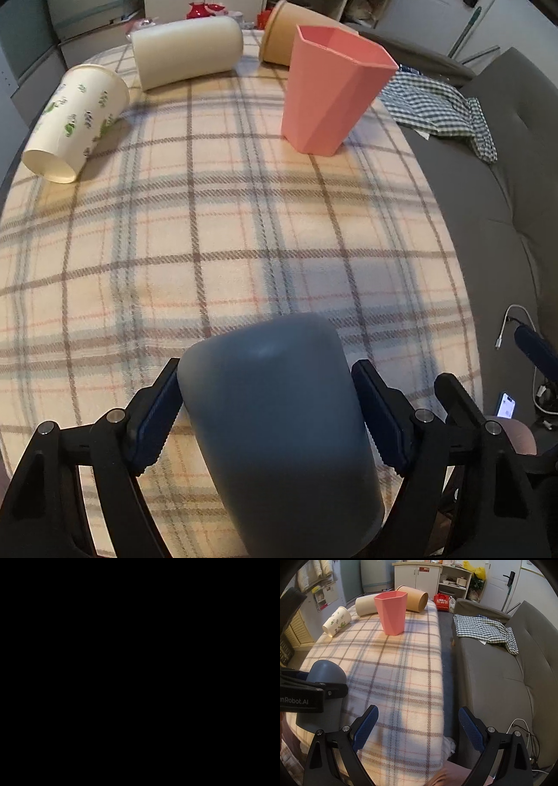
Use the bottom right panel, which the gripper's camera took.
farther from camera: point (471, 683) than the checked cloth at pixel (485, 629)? no
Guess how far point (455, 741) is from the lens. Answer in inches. 18.9 in from the camera.
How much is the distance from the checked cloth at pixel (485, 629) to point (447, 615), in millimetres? Straight line: 967 mm.
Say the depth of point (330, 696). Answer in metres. Point (330, 696) sits about 0.091 m away.
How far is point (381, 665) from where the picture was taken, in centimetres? Maybe 18.4 cm.
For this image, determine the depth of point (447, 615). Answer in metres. Maybe 1.368 m.
